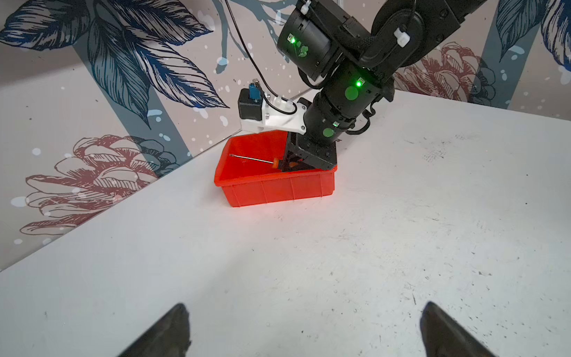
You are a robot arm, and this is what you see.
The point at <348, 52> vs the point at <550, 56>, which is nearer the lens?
point at <348, 52>
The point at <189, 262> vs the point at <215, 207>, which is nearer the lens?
point at <189, 262>
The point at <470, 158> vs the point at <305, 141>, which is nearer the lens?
point at <305, 141>
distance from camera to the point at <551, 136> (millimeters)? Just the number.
397
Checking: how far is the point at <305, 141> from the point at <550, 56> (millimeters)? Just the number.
569
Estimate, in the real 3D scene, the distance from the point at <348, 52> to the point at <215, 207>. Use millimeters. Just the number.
313
